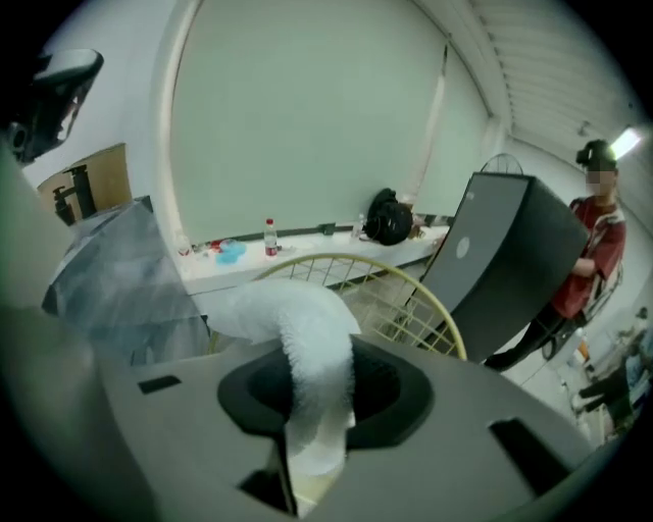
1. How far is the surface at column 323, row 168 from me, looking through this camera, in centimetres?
I'd estimate 84.0 centimetres.
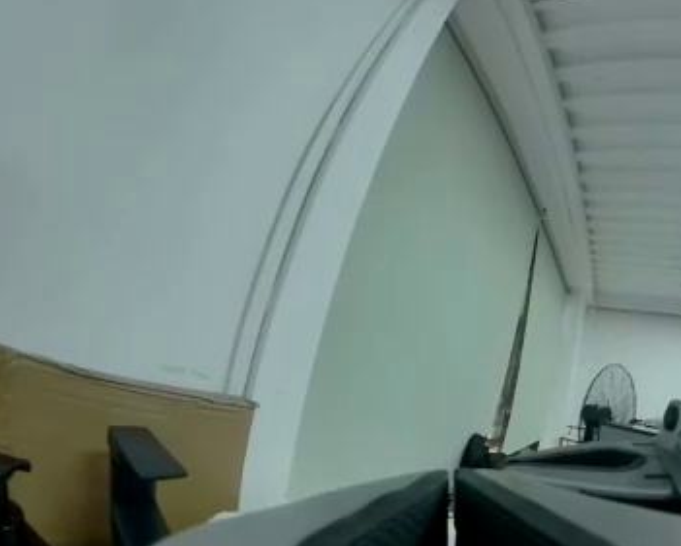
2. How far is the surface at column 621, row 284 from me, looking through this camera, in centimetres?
I'd estimate 270.4 centimetres.
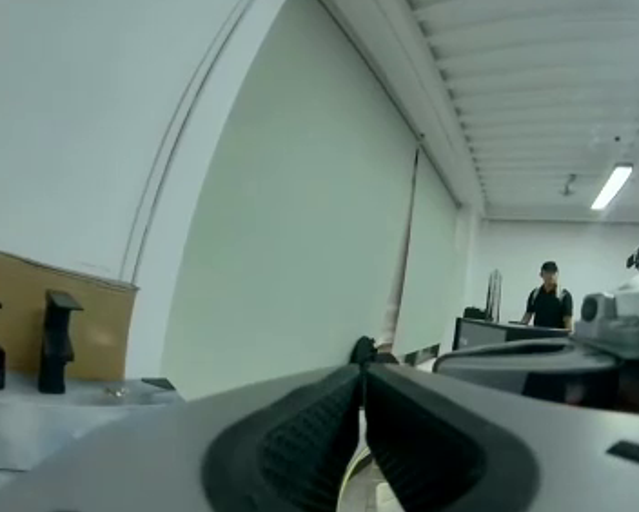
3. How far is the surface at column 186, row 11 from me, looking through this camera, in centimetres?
I'd estimate 55.3 centimetres.
